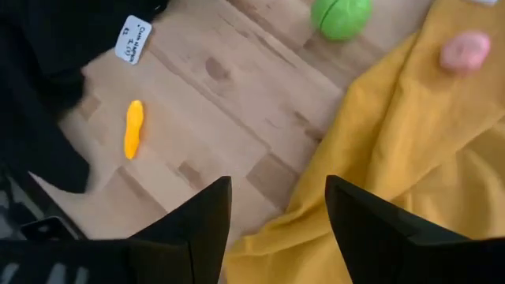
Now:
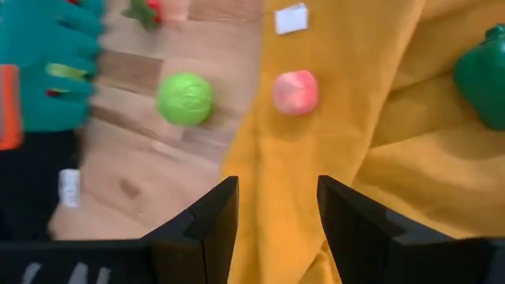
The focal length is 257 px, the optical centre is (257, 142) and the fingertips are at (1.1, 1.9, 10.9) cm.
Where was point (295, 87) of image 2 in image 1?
[482, 50]
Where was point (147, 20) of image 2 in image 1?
out of view
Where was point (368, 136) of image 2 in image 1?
[503, 113]
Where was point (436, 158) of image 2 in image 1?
out of view
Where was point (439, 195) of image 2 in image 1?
out of view
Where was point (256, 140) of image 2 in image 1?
[399, 77]
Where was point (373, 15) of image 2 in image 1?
out of view
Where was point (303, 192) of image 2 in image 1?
[423, 136]
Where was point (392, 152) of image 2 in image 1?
out of view
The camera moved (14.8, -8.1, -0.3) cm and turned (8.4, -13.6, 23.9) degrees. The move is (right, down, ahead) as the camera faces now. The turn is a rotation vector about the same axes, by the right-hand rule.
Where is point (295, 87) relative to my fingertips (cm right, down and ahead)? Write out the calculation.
In image 1: (482, 50)
Lens distortion: small
Without the rotation = (482, 50) rotated by (-8.4, 13.6, -23.9) degrees = (526, -37)
Shift in x = 526 − 295 = 231 px
Pixels from centre = 526 − 257 = 269 px
Depth = (focal length × move right − pixels from centre × move ahead) / shift = (257 × 14.8 − 269 × (-0.3)) / 231 = (3803.6 − (-80.7)) / 231 = 3884.3 / 231 = 16.8 cm
Right of the camera = (x − centre x) × depth / focal length = (295 − 257) × 16.8 / 257 = 2.5 cm
Down from the camera = (y − centre y) × depth / focal length = (87 − 142) × 16.8 / 257 = -3.6 cm
From the fingertips = (right, down, depth) − fingertips = (2.5, -3.6, 16.8) − (1.1, 1.9, 10.9) = (1.4, -5.5, 5.9) cm
Is that point where the fingertips would close? no
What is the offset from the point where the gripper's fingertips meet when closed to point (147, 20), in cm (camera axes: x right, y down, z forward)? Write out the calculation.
In image 1: out of view, so can't triangulate
Depth by eye ≈ 26.5 cm
Right of the camera ≈ -11.5 cm
Down from the camera ≈ -12.7 cm
From the fingertips = (right, down, depth) − fingertips = (-11.5, -12.7, 26.5) − (1.1, 1.9, 10.9) = (-12.6, -14.6, 15.6) cm
Is that point where the fingertips would close? no
